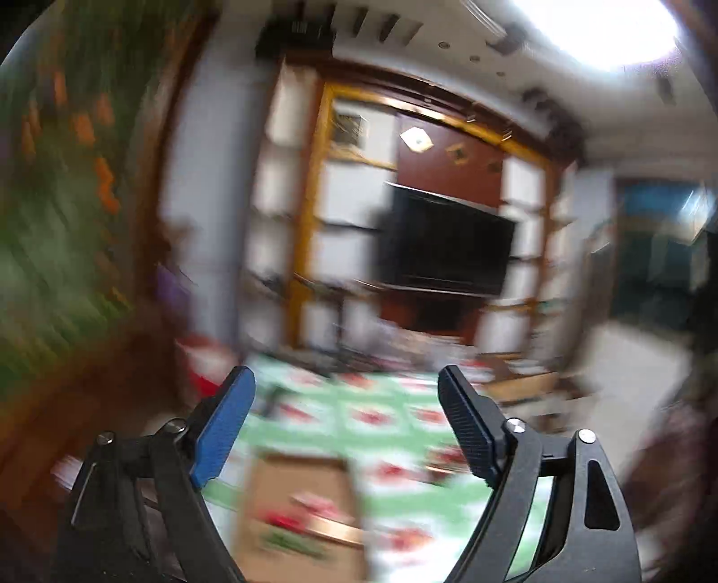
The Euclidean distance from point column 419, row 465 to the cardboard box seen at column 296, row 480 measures 0.9 feet.
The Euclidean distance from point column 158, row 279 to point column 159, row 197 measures 1.6 feet.
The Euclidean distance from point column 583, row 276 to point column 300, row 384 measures 10.3 feet.
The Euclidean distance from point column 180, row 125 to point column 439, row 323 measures 8.3 feet.
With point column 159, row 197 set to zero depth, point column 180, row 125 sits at 0.7 feet.
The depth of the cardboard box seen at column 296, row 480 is 1.5 feet.
